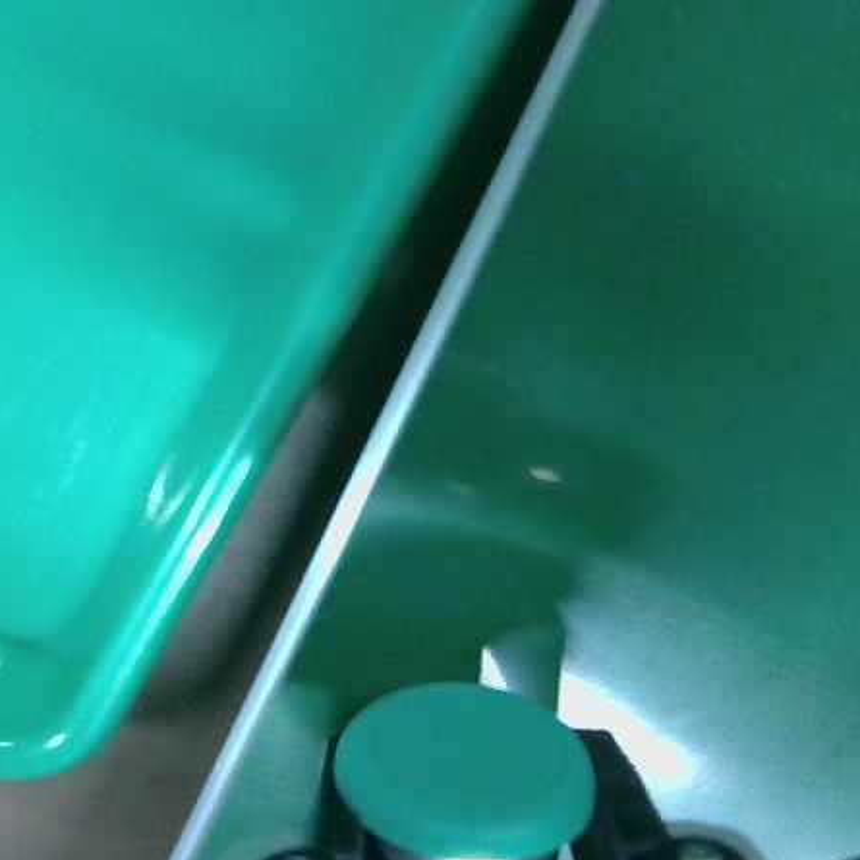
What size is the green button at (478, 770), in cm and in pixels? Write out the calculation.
True size ≈ 3.5 cm
Edges: (335, 766), (592, 774)
Size in the image = √((592 − 335)² + (774 − 766)²) = 257 px
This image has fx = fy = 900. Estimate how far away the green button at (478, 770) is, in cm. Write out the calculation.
Depth = focal length × true size / size in the image = 900 × 3.5 / 257 = 12.3 cm
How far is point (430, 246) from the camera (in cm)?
20.5
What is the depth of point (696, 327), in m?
0.14
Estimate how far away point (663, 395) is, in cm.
14.6
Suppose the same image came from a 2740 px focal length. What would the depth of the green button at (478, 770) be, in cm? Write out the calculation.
Depth = focal length × true size / size in the image = 2740 × 3.5 / 257 = 37.3 cm
